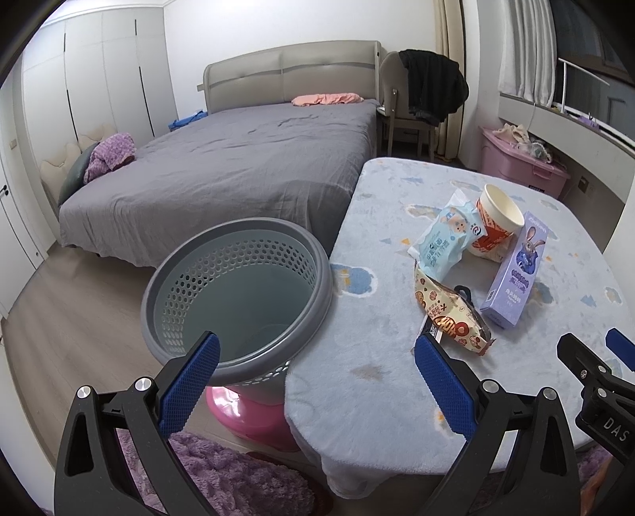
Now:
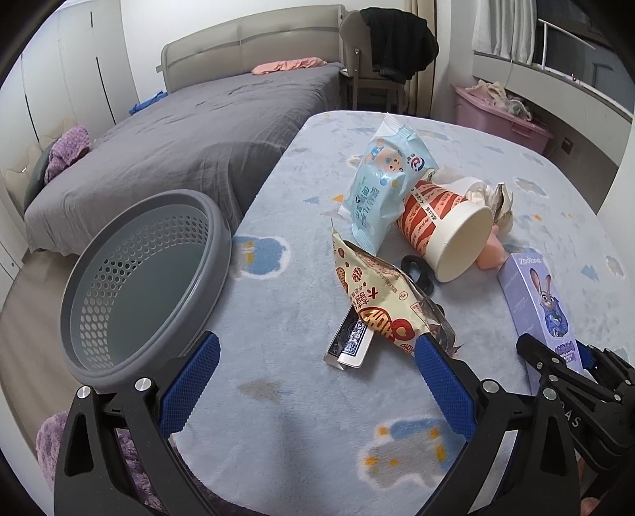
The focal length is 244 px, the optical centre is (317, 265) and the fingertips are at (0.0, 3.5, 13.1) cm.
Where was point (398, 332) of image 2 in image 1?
[459, 330]
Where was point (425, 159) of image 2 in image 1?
[481, 228]
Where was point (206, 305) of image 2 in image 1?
[321, 314]
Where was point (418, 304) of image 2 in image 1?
[470, 313]
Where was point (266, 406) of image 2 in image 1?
[372, 382]
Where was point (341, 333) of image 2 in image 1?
[423, 332]
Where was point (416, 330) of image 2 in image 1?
[470, 328]
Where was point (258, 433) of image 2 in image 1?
[367, 401]
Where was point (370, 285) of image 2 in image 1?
[442, 302]
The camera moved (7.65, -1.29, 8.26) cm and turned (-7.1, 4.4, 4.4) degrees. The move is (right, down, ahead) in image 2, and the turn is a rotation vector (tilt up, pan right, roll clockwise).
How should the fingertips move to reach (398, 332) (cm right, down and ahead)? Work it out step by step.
Match in image 1: (459, 330)
Lens distortion: too large to triangulate
Estimated depth: about 13.6 cm
Right of the camera: about 4.8 cm
Down from the camera: about 3.9 cm
Offset = (right, down, depth) - fingertips = (4.8, 3.9, 13.6) - (0.0, 3.5, 13.1) = (4.8, 0.4, 0.5) cm
Is that point where the fingertips would close? maybe
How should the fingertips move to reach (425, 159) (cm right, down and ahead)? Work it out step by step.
Match in image 1: (481, 228)
Lens distortion: too large to triangulate
Estimated depth: about 15.9 cm
Right of the camera: about 8.1 cm
Down from the camera: about -8.0 cm
Offset = (right, down, depth) - fingertips = (8.1, -8.0, 15.9) - (0.0, 3.5, 13.1) = (8.1, -11.5, 2.8) cm
Is that point where the fingertips would close? no
